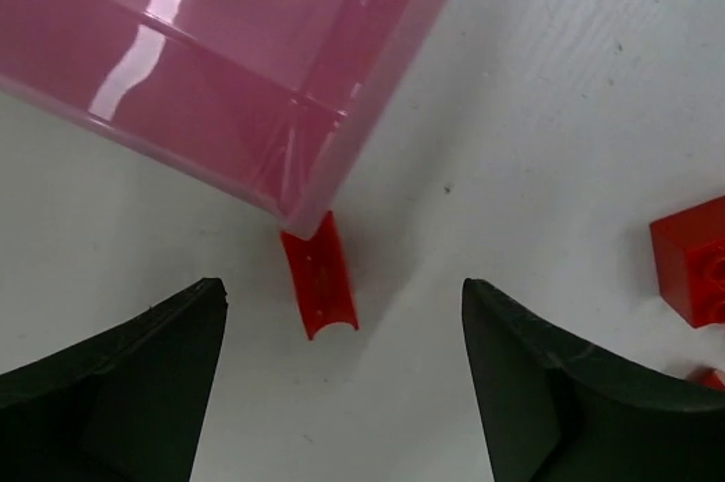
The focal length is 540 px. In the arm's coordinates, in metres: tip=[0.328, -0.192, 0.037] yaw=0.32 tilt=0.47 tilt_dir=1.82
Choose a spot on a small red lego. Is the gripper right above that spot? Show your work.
Small red lego: at (318, 266)
Going straight down, the gripper lands at: (339, 263)
Gap right in the picture ~ -0.007 m
Gap up in the picture ~ -0.001 m
Picture right, in the arm's axes = (cos(yaw), sin(yaw)) = (cos(0.32), sin(0.32)) = (0.949, 0.315)
Picture up, in the arm's axes = (-sin(yaw), cos(yaw)) = (-0.315, 0.949)
Move = gap right * picture right + gap up * picture up = -0.007 * (0.949, 0.315) + (-0.001) * (-0.315, 0.949) = (-0.006, -0.003) m
Target = tip + move = (0.328, -0.192) + (-0.006, -0.003) = (0.322, -0.195) m
Length of the move = sqrt((-0.006)**2 + (-0.003)**2) = 0.007 m
Lined up (within 0.02 m)? 0.007 < 0.02, so yes
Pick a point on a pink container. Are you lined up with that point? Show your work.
Pink container: at (236, 36)
Going straight down, the gripper lands at: (339, 263)
Gap right in the picture ~ -0.024 m
Gap up in the picture ~ 0.066 m
Picture right, in the arm's axes = (cos(yaw), sin(yaw)) = (cos(0.32), sin(0.32)) = (0.949, 0.315)
Picture up, in the arm's axes = (-sin(yaw), cos(yaw)) = (-0.315, 0.949)
Move = gap right * picture right + gap up * picture up = -0.024 * (0.949, 0.315) + 0.066 * (-0.315, 0.949) = (-0.044, 0.055) m
Target = tip + move = (0.328, -0.192) + (-0.044, 0.055) = (0.284, -0.137) m
Length of the move = sqrt((-0.044)**2 + 0.055**2) = 0.070 m
Lined up (within 0.02 m)? 0.070 >= 0.02, so no
